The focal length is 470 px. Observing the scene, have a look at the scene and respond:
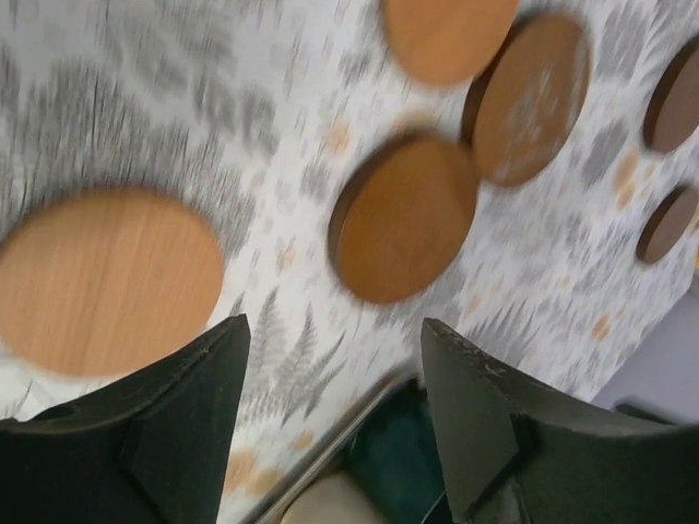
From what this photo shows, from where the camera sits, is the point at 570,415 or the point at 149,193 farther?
the point at 149,193

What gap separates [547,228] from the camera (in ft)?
1.328

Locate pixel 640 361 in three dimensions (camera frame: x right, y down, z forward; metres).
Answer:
(0.509, 0.175, 0.823)

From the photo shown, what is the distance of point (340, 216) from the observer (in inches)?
9.67

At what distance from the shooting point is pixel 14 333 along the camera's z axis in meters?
0.174

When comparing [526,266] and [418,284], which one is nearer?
[418,284]

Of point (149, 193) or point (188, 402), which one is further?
point (149, 193)

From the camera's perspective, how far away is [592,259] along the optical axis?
501mm

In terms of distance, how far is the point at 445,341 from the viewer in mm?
117

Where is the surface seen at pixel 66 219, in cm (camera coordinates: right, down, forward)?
(-10.2, -1.5, 16.6)

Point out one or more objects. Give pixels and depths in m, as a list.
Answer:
- dark green cup (399, 459): 0.340 m
- light coaster (106, 281): 0.186 m

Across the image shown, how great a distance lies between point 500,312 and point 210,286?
0.297 meters

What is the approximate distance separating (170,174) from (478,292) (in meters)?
0.272

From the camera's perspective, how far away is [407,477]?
33.2 cm

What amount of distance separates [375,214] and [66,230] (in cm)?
14.6

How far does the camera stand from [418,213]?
27.5 cm

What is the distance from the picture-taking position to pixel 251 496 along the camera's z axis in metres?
0.335

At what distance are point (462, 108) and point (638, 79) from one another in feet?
0.661
